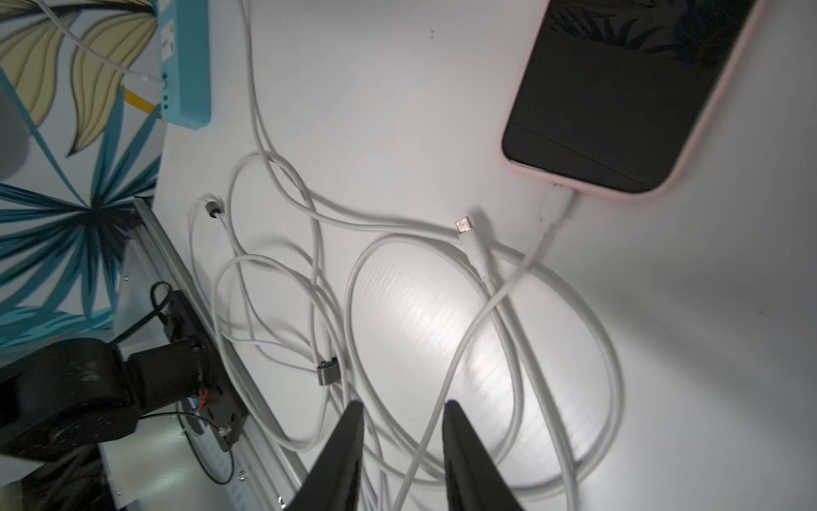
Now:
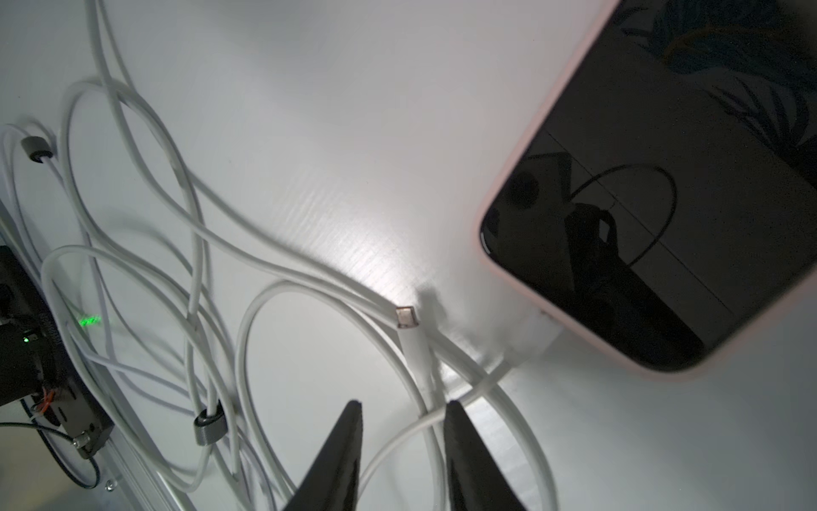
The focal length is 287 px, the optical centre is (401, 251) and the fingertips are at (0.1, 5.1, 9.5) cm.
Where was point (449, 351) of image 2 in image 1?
[501, 249]
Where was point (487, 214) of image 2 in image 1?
[502, 135]
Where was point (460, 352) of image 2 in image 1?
[510, 248]
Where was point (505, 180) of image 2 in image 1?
[513, 105]
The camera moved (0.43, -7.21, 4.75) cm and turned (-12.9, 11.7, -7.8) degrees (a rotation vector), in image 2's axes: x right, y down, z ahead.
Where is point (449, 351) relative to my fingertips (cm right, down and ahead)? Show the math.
Match in image 1: (501, 249)
Lens distortion: small
Corrected for the turn = (501, 249) rotated by (12.9, -11.7, 7.8) degrees = (444, 194)
Disparity in y = 194 - 351 = -157 px
Pixels from centre = 194 - 251 = -57 px
Depth = (focal length · move down - pixels from centre · move ahead) / disparity = (287 · (-7.21) - (-57) · 4.75) / (-157) = (-2069.27 - (-270.75)) / (-157) = -1798.52 / (-157) = 11.5 cm
Right of the camera ≈ 1.9 cm
Down from the camera ≈ 3.7 cm
Offset = (right, down, depth) - fingertips = (1.9, 3.7, 11.5) - (0.1, 5.1, 9.5) = (1.8, -1.4, 2.0) cm
Between the fingers? no
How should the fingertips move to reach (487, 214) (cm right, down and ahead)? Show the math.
Match in image 1: (502, 135)
Lens distortion: small
Corrected for the turn = (502, 135) rotated by (12.9, -11.7, 7.8) degrees = (468, 73)
Disparity in y = 73 - 214 = -141 px
Pixels from centre = 73 - 251 = -178 px
Depth = (focal length · move down - pixels from centre · move ahead) / disparity = (287 · (-7.21) - (-178) · 4.75) / (-141) = (-2069.27 - (-845.5)) / (-141) = -1223.77 / (-141) = 8.7 cm
Right of the camera = (x - centre x) · depth / focal length = (487 - 401) · 8.7 / 287 = 2.6 cm
Down from the camera = (y - centre y) · depth / focal length = (214 - 251) · 8.7 / 287 = -1.1 cm
Offset = (right, down, depth) - fingertips = (2.6, -1.1, 8.7) - (0.1, 5.1, 9.5) = (2.5, -6.2, -0.8) cm
Between the fingers? no
